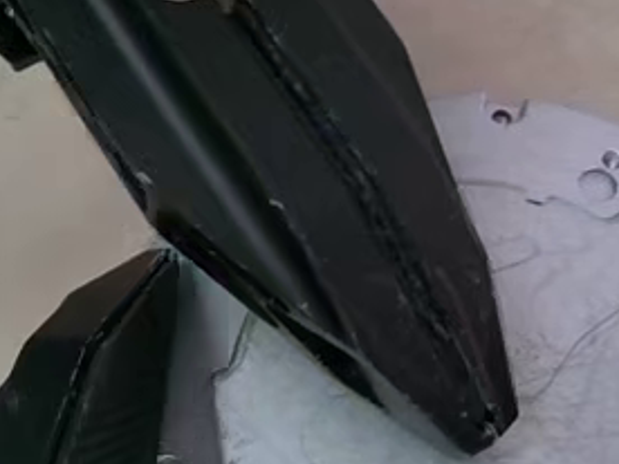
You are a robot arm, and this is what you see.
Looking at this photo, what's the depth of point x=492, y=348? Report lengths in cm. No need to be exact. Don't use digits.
eight centimetres
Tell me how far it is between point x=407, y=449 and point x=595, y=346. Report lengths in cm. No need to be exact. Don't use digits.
two centimetres
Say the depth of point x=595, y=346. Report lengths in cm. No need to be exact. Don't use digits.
nine centimetres
